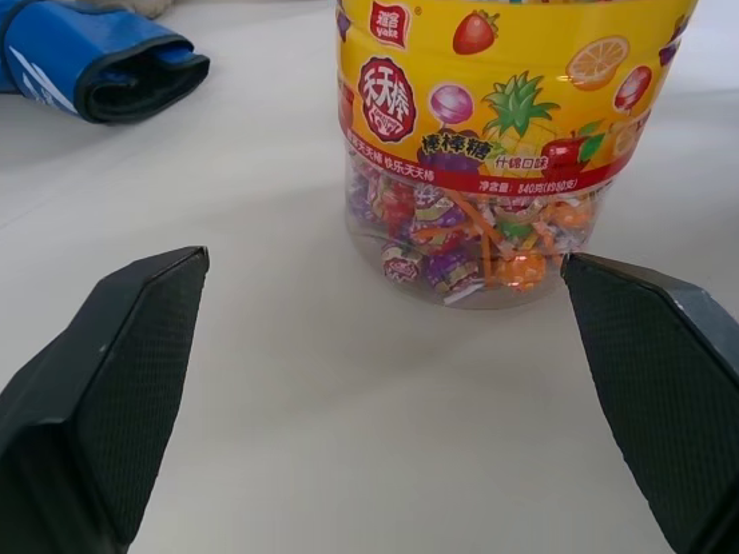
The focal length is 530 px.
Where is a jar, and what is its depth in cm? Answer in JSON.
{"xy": [511, 40], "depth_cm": 14.1}
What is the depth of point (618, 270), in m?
0.085
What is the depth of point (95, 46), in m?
0.326
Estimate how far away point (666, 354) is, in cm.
7.0
